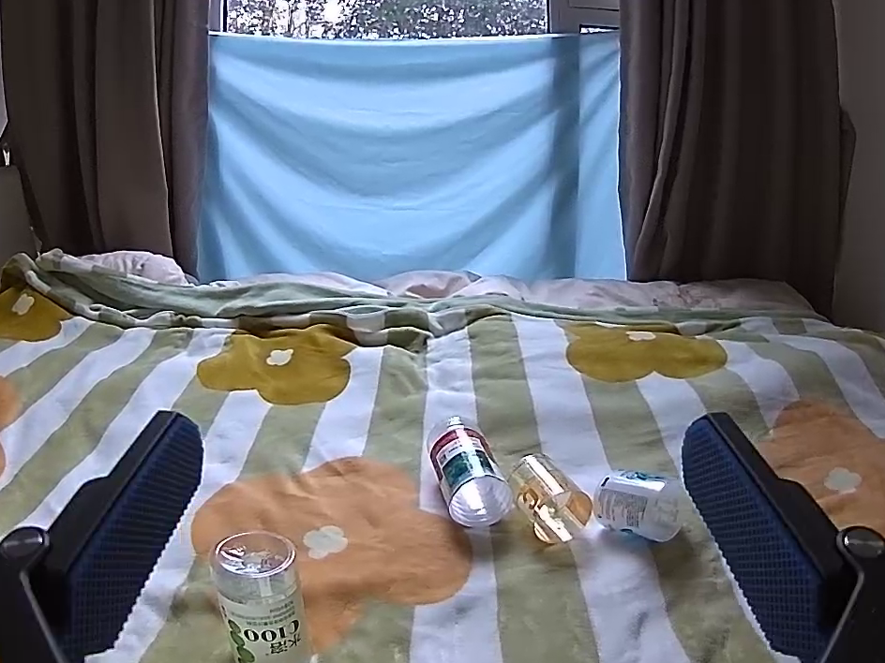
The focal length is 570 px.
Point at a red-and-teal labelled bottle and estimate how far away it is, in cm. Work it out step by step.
Position in the image: (463, 474)
Edges: (441, 488), (495, 461)
Size in the image = sqrt((495 - 441)^2 + (488 - 461)^2) = 60 px
True size: about 5.7 cm
Depth = focal length * true size / size in the image = 570 * 5.7 / 60 = 54.1 cm
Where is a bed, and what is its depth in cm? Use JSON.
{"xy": [860, 366], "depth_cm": 64.0}
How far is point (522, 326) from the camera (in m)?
0.90
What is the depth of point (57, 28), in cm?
121.5
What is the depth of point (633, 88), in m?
1.24
